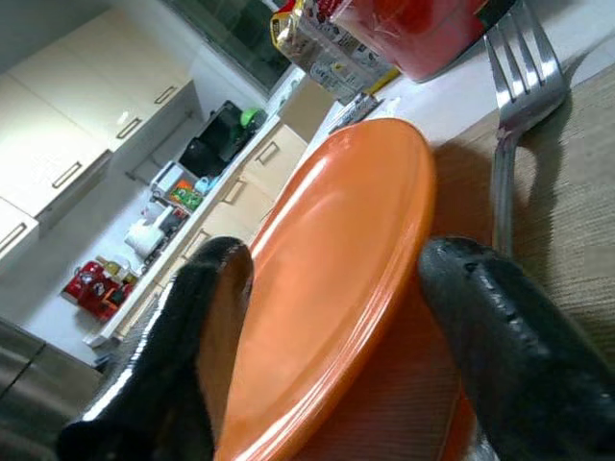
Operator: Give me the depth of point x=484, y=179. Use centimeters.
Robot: About 14.6 centimeters.
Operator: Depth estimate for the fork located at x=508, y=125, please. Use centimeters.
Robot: About 14.3 centimeters.
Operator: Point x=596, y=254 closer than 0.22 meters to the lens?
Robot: Yes.
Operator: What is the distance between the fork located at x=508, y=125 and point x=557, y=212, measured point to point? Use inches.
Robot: About 2.0 inches.
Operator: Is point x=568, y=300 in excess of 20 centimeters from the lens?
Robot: No.
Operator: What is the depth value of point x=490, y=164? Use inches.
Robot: About 5.8 inches.
